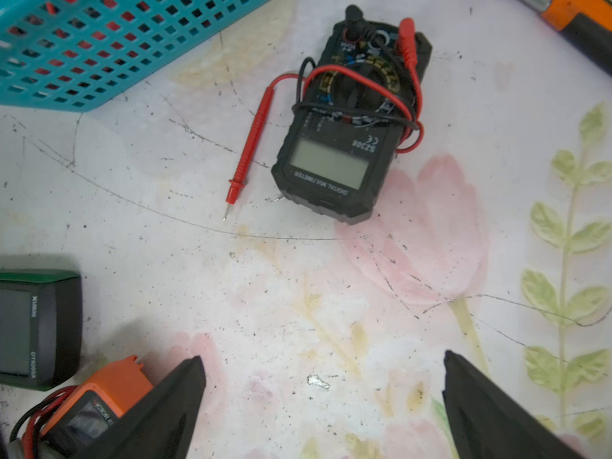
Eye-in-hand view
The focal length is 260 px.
(1) Which side of the fingers is the green multimeter at (x=17, y=308) on, and how far over? No need to be exact.
Solution: 9 inches to the left
(2) left or right of the gripper, the orange multimeter at (x=117, y=386)?
Solution: left
(3) In this picture, the basket at (x=58, y=54) is left of the gripper or right?
Solution: left
(4) In this picture, how far from the camera is the orange multimeter at (x=117, y=386)? No need to be exact.
Solution: 7 inches
